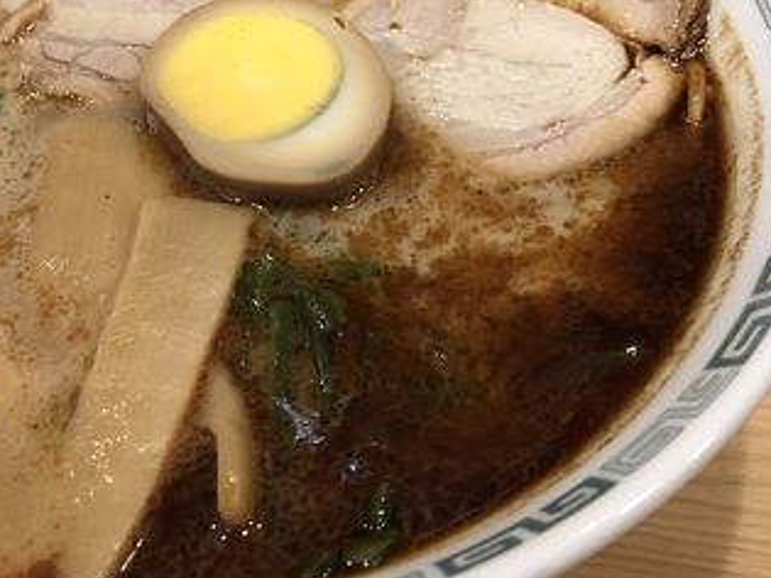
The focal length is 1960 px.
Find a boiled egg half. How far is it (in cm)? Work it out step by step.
Pixel: (270, 96)
Opposite edges: (145, 57), (383, 133)
Size in pixels = sqrt((383 - 145)**2 + (133 - 57)**2) = 250 px
Physical size ~ 4.5 cm
Depth = focal length * physical size / size in pixels = 1960 * 4.5 / 250 = 35.3 cm
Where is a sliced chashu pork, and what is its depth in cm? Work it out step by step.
Pixel: (512, 69)
Opposite edges: (346, 8), (657, 123)
Size in pixels = sqrt((657 - 346)**2 + (123 - 8)**2) = 332 px
Physical size ~ 6.3 cm
Depth = focal length * physical size / size in pixels = 1960 * 6.3 / 332 = 37.2 cm
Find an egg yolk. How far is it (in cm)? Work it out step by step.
Pixel: (250, 74)
Opposite edges: (160, 82), (341, 67)
Size in pixels = sqrt((341 - 160)**2 + (82 - 67)**2) = 182 px
Physical size ~ 3.3 cm
Depth = focal length * physical size / size in pixels = 1960 * 3.3 / 182 = 35.5 cm
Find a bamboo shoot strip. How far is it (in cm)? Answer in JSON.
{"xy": [145, 375], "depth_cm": 32.3}
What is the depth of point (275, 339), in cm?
33.2
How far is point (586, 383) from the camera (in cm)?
32.1
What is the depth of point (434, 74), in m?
0.38
